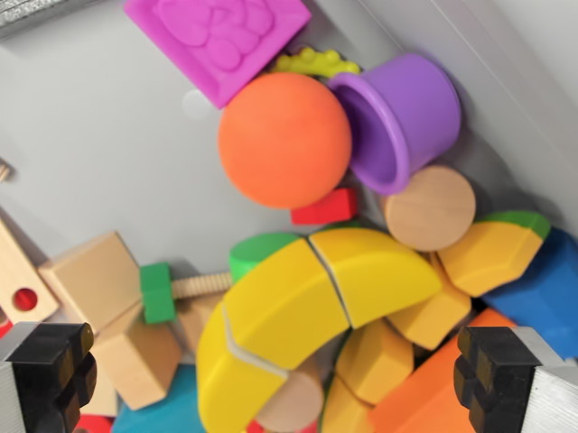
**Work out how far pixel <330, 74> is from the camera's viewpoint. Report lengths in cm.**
Pixel <330, 74> sits about 22.7 centimeters away.

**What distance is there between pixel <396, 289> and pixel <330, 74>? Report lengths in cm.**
Estimated: 11.0 centimeters.

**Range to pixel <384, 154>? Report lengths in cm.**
Maybe 22.2 centimeters.

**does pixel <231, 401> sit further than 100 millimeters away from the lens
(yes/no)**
Yes.

